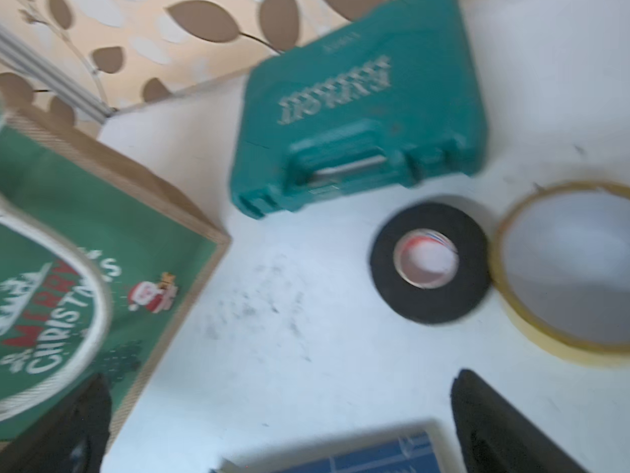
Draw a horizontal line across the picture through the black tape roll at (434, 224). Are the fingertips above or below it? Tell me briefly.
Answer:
The fingertips appear below the black tape roll at (434, 224) in the picture.
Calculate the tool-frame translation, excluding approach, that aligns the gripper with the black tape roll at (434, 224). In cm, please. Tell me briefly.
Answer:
Move 12.4 centimeters right and 4.6 centimeters down.
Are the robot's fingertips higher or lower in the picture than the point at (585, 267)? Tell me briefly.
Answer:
In the picture, the robot's fingertips appear lower than the point at (585, 267).
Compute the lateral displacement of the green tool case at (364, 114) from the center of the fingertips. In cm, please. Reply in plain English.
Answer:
7.9 centimeters right to line up with the green tool case.
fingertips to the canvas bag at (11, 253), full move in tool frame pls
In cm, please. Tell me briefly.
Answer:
You'd move 20.1 centimeters left, 6.1 centimeters down and 14.9 centimeters forward.
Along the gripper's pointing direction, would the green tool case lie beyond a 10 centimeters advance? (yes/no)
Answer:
Yes
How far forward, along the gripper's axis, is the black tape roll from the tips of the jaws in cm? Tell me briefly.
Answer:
16.8 centimeters or so.
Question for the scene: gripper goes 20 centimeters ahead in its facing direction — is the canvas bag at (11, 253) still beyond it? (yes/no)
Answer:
No
